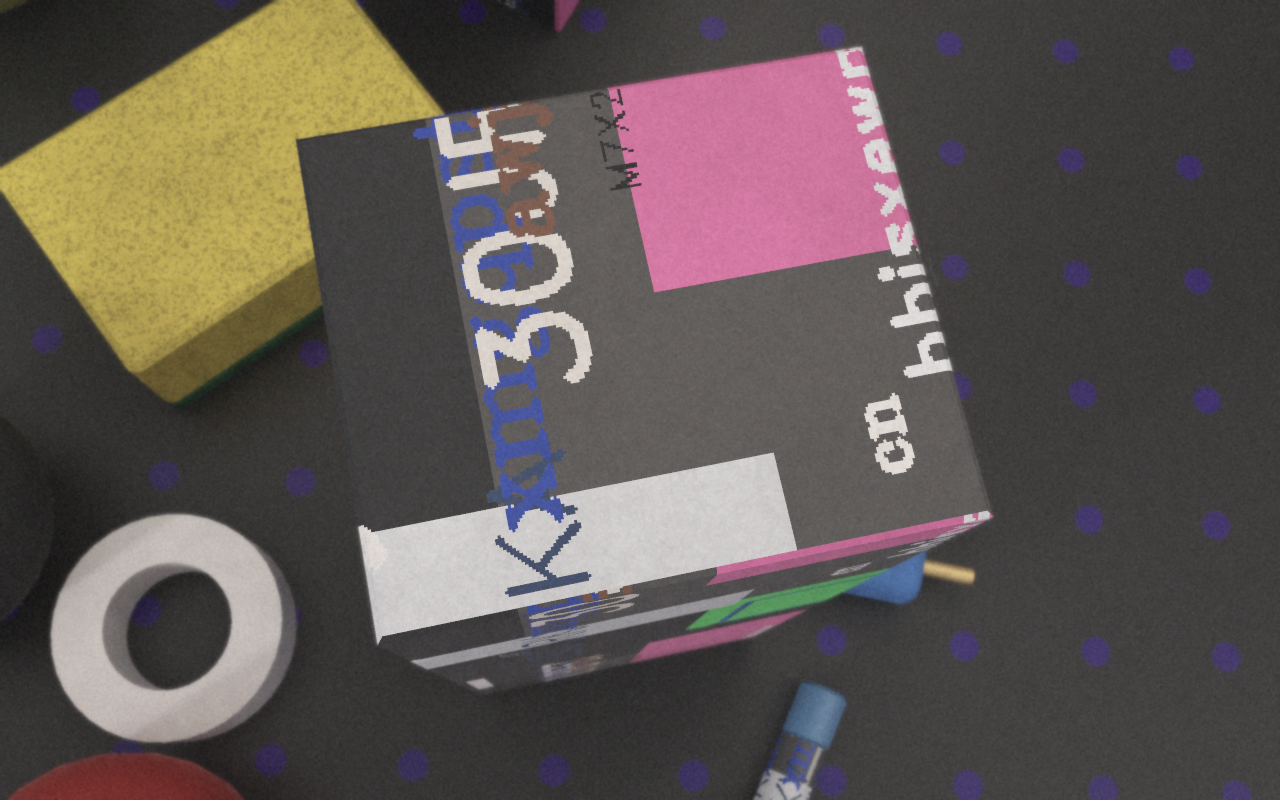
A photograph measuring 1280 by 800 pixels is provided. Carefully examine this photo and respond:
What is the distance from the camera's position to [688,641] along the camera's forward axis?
299 millimetres

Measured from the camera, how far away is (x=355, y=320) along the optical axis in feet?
0.516

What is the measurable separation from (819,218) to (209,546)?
0.729 ft

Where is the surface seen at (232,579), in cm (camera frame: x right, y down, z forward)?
(-10.4, 4.6, 33.0)

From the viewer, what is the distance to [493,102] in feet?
1.273

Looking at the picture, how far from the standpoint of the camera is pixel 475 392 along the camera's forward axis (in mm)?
156

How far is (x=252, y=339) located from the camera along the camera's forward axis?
0.350 meters

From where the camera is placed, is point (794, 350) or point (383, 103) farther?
point (383, 103)

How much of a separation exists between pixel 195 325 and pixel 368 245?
182 millimetres

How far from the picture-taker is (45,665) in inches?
13.39

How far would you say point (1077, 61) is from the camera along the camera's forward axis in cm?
40.4

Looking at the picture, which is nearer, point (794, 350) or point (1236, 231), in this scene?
point (794, 350)

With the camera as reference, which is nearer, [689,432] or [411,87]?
[689,432]

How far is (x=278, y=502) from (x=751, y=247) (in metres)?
0.227

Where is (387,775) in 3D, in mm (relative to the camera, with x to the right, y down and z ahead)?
(-66, 98, 338)

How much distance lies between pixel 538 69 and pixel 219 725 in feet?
0.682

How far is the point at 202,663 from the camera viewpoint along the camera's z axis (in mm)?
343
